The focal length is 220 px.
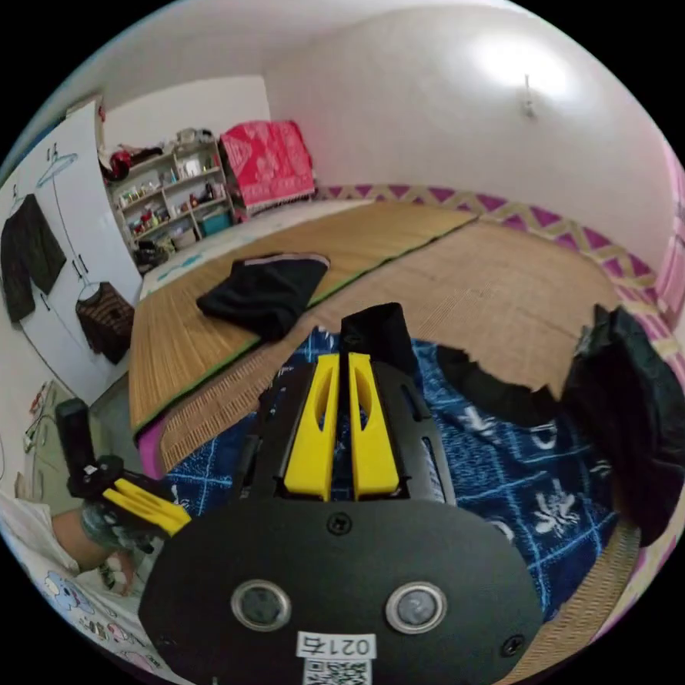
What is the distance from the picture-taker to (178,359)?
488 mm

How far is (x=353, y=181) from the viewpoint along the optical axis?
6.508ft

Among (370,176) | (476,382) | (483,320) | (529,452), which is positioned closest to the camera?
(529,452)

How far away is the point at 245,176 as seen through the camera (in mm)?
1864

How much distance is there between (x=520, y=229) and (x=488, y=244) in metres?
0.699

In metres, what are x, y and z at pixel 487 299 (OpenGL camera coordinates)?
(0.404, 0.126, -0.523)

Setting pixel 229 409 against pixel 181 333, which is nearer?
pixel 229 409

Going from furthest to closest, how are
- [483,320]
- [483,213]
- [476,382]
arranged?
[483,213] → [483,320] → [476,382]

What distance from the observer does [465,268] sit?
0.659 meters

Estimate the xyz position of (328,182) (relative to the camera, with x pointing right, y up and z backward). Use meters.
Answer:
(-0.174, 1.909, -2.196)

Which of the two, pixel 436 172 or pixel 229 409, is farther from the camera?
pixel 436 172

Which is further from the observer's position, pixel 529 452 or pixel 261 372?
pixel 261 372

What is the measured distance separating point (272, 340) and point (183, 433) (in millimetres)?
278

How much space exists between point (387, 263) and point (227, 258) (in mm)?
904

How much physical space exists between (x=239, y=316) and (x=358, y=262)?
0.453m

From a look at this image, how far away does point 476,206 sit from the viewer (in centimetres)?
130.0

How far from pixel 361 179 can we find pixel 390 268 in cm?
189.1

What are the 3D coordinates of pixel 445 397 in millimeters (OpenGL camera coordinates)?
(163, -86, -314)

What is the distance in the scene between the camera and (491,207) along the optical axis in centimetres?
121.7

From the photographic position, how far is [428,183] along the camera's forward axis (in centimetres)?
148.8

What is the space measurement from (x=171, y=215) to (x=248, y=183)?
913mm

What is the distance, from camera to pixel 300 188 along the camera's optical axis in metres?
2.250

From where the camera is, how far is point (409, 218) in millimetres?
1186
